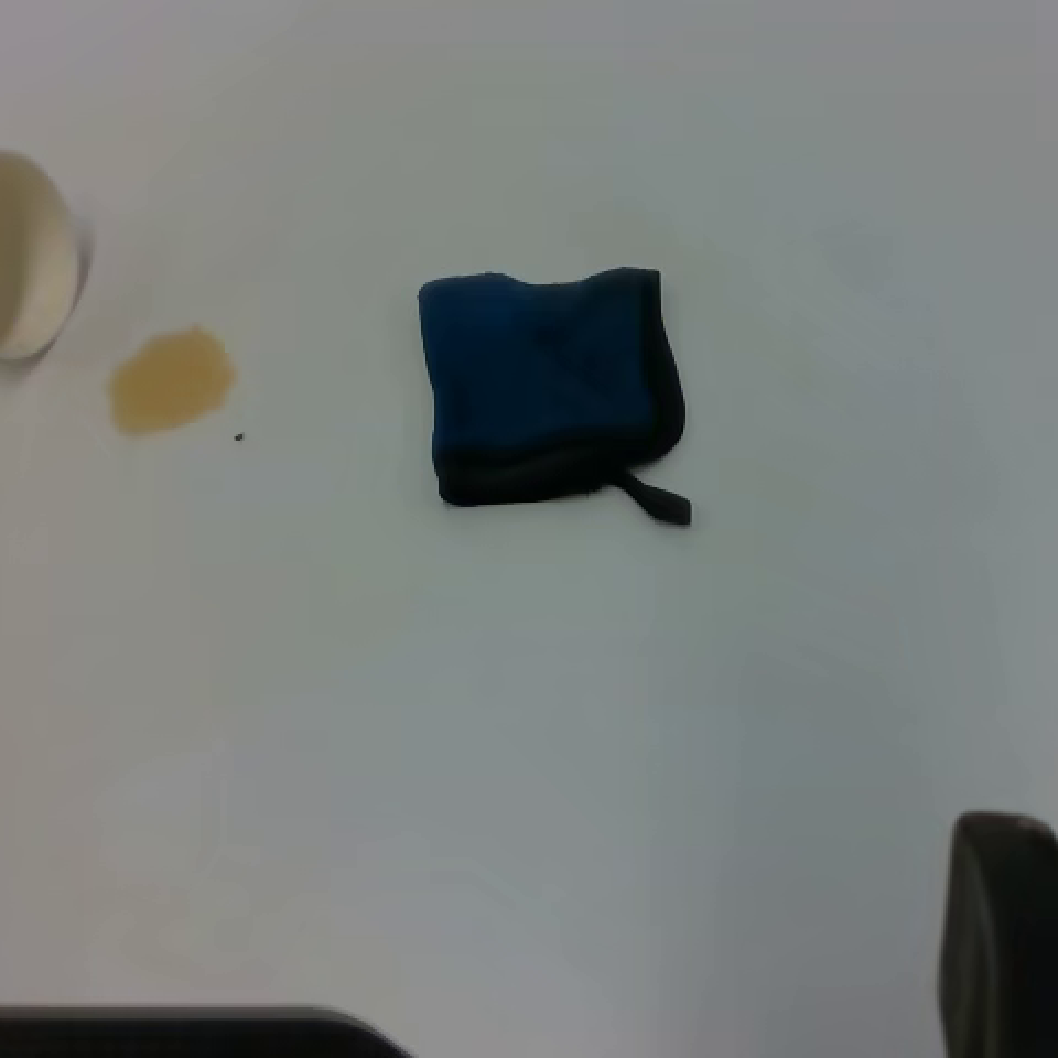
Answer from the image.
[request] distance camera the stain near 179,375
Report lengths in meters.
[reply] That's 0.608 m.
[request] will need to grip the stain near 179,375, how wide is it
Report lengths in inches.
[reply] Looks like 2.2 in.
